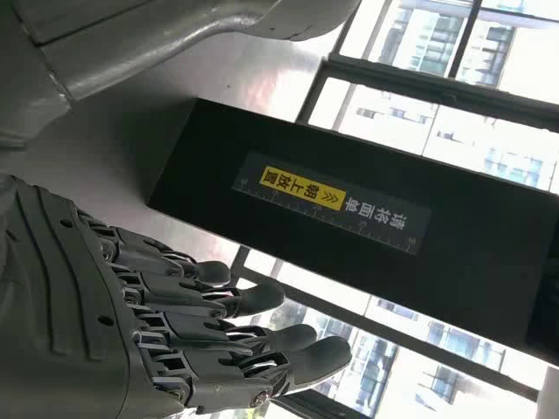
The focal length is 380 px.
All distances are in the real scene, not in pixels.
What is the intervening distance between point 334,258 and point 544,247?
0.187 meters

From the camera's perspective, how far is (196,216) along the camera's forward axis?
41.1 centimetres

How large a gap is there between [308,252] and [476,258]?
15.4 cm

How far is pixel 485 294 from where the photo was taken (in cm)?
34.0

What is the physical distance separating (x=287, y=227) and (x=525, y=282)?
221 mm

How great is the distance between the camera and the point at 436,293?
1.140 ft

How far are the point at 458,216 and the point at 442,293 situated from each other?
0.074 metres

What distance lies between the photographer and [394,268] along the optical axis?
36.0 centimetres

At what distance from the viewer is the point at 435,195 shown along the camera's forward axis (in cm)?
36.9

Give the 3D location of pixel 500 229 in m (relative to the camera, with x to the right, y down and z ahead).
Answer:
(0.203, 0.018, 0.351)

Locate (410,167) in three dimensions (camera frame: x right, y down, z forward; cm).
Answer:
(13.1, -4.2, 38.1)

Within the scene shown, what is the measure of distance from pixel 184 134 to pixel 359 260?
9.58 inches

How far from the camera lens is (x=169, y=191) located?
1.392ft

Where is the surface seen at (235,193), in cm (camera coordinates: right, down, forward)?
(-4.8, -1.8, 40.9)

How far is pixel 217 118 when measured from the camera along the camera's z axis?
1.429 ft

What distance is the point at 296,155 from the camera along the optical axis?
0.406 m

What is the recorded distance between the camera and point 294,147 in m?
0.409

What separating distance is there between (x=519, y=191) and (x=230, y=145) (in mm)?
294
